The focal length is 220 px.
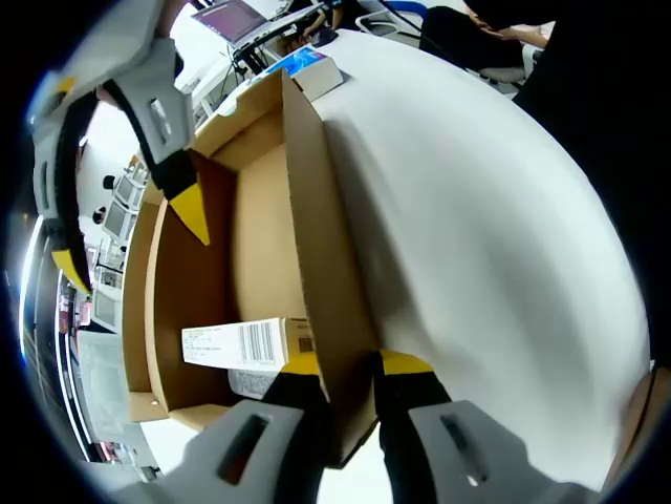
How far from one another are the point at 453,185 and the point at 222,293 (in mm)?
240

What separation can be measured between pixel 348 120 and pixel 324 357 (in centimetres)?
24.1

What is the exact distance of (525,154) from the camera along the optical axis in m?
0.135

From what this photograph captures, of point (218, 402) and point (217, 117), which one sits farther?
point (217, 117)

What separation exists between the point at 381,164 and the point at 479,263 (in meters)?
0.118

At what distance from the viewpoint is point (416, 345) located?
13.4 centimetres

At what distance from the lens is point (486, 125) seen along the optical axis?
156 mm

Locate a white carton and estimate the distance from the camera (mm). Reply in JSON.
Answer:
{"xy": [250, 342], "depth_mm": 106}

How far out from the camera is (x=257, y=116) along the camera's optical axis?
0.669ft

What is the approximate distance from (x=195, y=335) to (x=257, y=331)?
0.234 feet

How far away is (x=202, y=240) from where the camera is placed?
0.410 ft

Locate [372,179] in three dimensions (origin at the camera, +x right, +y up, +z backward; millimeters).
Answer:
(21, 65, -184)

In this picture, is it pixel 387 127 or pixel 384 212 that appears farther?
pixel 387 127

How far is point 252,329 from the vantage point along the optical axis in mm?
108

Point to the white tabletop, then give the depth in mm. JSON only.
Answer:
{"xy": [493, 242], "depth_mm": 133}

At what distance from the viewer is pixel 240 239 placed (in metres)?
0.222

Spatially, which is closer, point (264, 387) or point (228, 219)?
point (264, 387)

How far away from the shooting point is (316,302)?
0.079 m

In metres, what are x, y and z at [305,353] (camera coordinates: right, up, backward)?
(-0.022, -0.051, -0.106)
